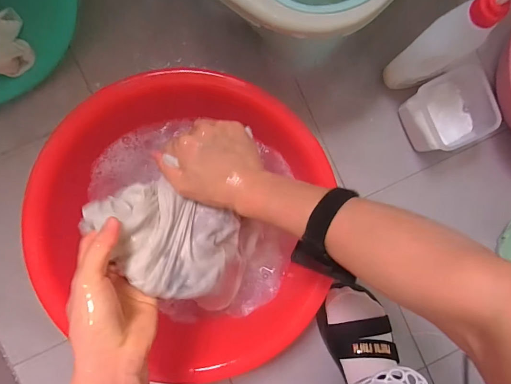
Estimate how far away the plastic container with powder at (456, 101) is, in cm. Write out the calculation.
Edge pixels: (405, 132), (492, 92)
Physical size ≈ 14.8 cm
Size in the image = sqrt((492 - 405)^2 + (132 - 92)^2) = 96 px
Focal length ≈ 340 px
Depth = focal length * physical size / size in the image = 340 * 14.8 / 96 = 52.4 cm
